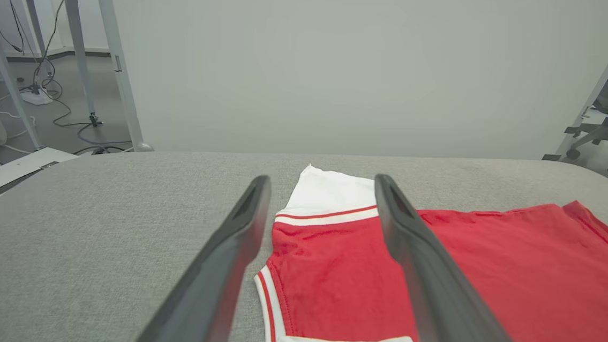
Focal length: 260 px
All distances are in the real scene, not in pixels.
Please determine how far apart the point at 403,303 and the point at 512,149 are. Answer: 67.6 cm
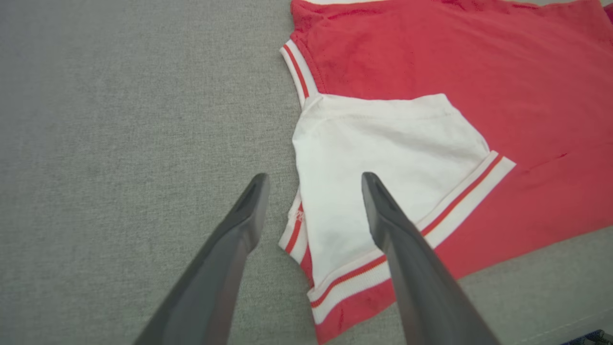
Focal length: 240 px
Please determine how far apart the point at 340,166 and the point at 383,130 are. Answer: 3.7 cm
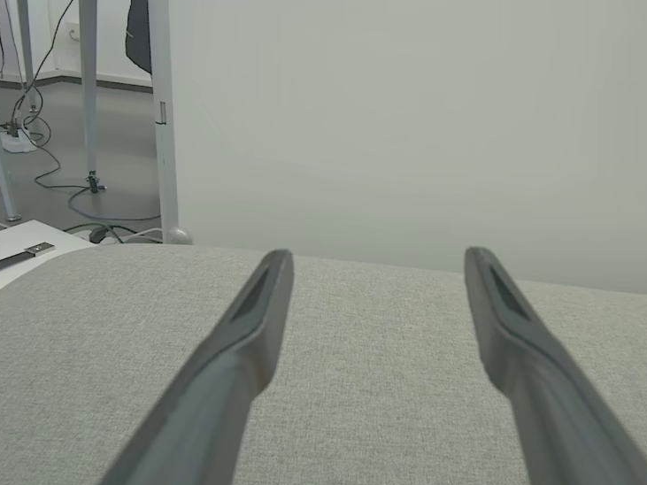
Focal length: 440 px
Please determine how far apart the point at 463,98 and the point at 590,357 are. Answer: 36.1 cm
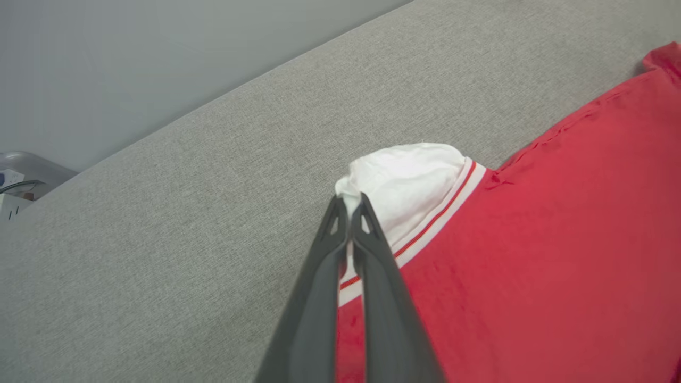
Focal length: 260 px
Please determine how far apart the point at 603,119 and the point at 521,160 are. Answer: 9.1 cm
